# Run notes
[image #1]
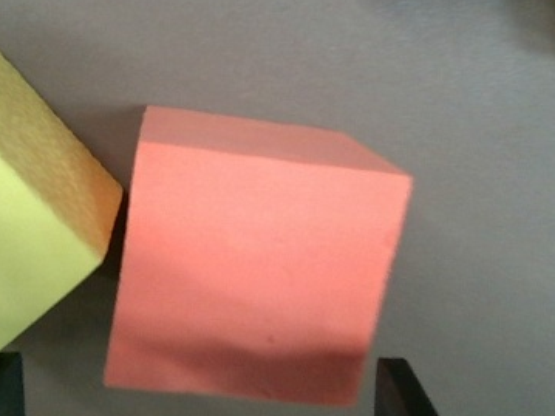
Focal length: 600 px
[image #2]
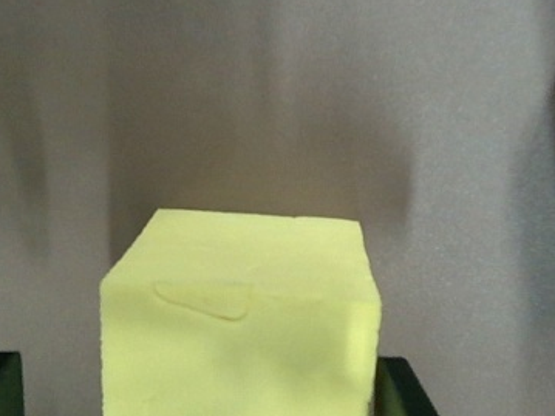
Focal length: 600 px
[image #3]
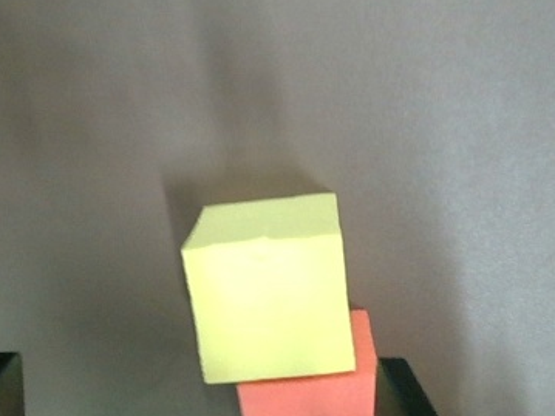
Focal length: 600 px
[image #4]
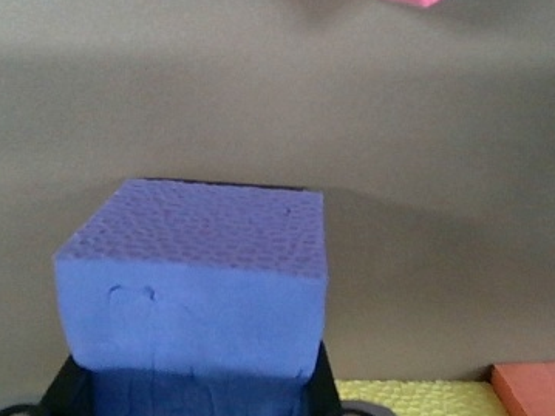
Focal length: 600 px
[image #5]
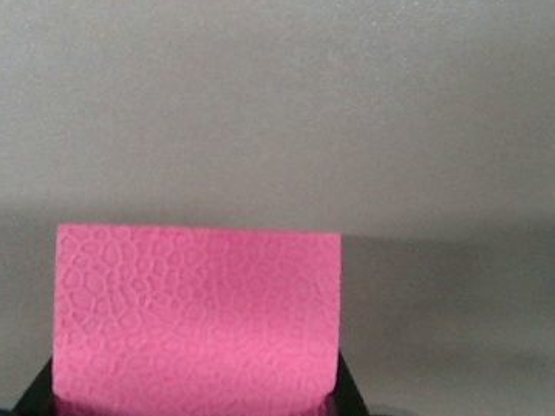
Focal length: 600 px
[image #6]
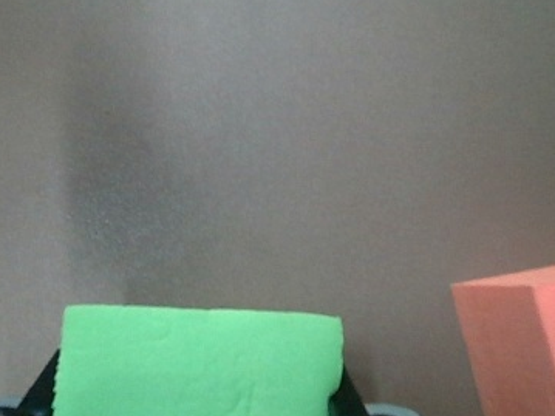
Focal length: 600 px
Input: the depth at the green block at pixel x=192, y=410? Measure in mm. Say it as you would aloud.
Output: one hundred twenty-three millimetres
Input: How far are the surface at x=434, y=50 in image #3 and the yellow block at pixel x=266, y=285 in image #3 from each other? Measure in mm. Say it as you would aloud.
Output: one hundred twenty-eight millimetres
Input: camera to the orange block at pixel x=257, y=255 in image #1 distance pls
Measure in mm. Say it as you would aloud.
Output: one hundred thirty-five millimetres
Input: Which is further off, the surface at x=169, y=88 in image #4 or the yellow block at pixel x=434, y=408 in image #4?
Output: the yellow block at pixel x=434, y=408 in image #4
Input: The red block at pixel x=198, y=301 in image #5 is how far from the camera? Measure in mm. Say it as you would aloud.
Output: one hundred twenty-eight millimetres
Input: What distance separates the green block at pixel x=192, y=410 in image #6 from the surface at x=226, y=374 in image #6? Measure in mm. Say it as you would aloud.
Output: ten millimetres
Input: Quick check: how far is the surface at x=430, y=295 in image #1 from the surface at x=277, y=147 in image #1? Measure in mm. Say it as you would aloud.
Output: ninety-eight millimetres
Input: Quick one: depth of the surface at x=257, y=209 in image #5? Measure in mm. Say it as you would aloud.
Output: one hundred ninety-six millimetres
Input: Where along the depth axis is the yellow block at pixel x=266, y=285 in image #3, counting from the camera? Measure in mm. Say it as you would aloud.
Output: two hundred thirty-two millimetres
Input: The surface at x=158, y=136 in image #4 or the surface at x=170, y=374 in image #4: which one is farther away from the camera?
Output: the surface at x=158, y=136 in image #4
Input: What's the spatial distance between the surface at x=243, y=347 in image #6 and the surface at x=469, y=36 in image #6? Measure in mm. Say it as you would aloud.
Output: one hundred forty-four millimetres
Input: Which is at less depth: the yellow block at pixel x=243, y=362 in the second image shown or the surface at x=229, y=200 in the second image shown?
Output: the yellow block at pixel x=243, y=362 in the second image shown
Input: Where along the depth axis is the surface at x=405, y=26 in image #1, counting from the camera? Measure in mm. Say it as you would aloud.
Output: one hundred eighty-four millimetres
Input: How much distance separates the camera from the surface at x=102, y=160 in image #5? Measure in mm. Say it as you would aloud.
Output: one hundred ninety-one millimetres
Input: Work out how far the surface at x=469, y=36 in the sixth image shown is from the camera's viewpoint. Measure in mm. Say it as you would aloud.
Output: two hundred twelve millimetres
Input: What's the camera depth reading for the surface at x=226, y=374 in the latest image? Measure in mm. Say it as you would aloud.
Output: one hundred twenty-six millimetres
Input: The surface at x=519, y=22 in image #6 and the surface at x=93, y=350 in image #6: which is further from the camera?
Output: the surface at x=519, y=22 in image #6
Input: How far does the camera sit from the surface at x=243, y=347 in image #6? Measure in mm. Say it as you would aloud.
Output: one hundred twenty-eight millimetres
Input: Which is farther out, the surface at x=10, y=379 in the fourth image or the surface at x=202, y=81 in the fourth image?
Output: the surface at x=10, y=379 in the fourth image
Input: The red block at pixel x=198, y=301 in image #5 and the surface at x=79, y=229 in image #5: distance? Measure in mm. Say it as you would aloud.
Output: twenty-nine millimetres
